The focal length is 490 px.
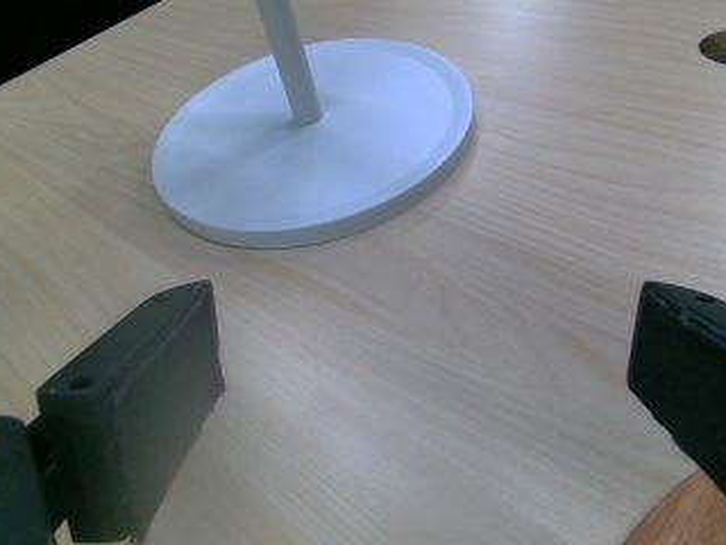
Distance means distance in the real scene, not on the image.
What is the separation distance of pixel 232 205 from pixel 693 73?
0.289 meters

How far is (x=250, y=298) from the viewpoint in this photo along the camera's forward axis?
24.2 cm

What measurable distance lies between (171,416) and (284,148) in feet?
0.803

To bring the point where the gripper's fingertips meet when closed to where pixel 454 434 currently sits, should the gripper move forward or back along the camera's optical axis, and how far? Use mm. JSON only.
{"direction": "forward", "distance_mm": 67}

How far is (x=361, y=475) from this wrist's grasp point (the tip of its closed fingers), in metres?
0.093

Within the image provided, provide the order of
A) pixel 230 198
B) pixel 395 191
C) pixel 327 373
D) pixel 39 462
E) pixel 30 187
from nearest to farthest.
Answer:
pixel 39 462 < pixel 327 373 < pixel 395 191 < pixel 230 198 < pixel 30 187

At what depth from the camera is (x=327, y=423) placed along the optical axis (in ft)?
0.629

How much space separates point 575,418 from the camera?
0.175 m

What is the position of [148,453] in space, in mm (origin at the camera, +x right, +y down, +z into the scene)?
(-31, 26, 72)

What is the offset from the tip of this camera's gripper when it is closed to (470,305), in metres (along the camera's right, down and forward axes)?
(0.035, 0.008, 0.103)

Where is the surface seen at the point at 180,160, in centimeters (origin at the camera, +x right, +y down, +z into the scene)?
(-11.4, -7.1, 31.4)

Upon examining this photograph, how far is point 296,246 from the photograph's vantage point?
0.848 feet

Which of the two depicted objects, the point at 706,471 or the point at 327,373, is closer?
the point at 706,471

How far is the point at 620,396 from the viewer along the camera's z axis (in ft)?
0.580

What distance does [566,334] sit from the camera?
0.646 feet

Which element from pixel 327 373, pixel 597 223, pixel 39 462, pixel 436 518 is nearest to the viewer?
pixel 39 462

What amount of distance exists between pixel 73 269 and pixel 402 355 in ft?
0.647

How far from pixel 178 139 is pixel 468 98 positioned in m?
0.190

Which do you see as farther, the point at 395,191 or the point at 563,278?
the point at 395,191

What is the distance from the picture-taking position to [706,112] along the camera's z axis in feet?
0.885

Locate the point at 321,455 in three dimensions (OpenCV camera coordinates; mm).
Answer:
(-15, 68, 184)

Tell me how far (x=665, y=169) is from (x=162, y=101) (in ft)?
1.180

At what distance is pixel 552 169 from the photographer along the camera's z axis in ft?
0.860

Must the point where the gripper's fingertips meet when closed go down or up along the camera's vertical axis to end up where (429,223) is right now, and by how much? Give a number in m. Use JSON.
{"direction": "up", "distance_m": 0.031}

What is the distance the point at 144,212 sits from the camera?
304 millimetres

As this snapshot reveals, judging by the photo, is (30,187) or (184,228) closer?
(184,228)

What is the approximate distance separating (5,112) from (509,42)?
42.8cm
